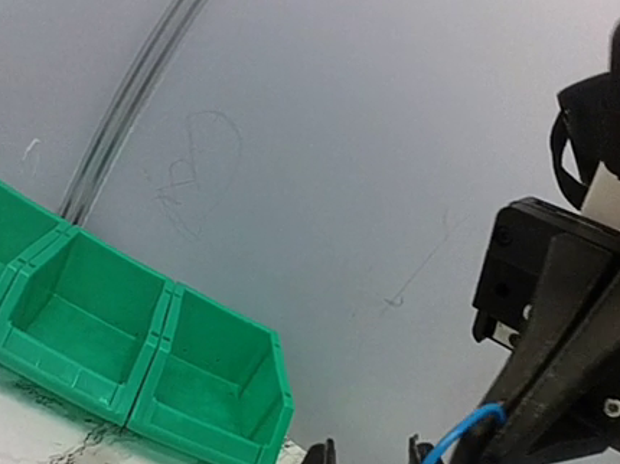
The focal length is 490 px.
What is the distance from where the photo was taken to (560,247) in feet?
0.44

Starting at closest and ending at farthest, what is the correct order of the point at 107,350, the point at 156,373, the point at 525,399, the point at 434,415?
1. the point at 525,399
2. the point at 156,373
3. the point at 107,350
4. the point at 434,415

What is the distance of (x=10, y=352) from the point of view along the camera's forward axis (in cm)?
30.0

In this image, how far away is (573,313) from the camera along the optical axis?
0.11 metres

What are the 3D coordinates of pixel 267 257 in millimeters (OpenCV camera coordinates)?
(-49, 29, 562)

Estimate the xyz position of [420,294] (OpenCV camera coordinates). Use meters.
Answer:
(0.114, 0.066, 0.496)

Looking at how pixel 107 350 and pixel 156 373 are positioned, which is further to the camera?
pixel 107 350

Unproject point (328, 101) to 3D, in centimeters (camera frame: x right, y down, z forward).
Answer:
(1.9, -14.9, 54.5)

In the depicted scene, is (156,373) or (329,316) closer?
(156,373)

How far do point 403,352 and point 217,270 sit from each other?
0.24 metres

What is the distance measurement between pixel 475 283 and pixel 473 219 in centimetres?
6.5

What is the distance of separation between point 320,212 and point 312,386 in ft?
0.65

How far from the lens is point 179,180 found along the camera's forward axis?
614 mm

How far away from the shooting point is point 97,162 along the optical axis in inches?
25.38

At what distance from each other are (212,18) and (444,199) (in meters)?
0.40

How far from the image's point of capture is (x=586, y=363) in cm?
10.1

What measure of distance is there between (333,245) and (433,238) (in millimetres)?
109

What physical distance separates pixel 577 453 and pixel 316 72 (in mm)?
505

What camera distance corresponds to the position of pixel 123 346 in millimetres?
459

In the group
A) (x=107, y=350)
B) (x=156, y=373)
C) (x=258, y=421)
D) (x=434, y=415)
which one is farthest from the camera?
(x=434, y=415)

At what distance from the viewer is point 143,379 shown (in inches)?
13.42

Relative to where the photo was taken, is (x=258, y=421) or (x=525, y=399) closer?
(x=525, y=399)

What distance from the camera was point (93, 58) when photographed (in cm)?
56.0
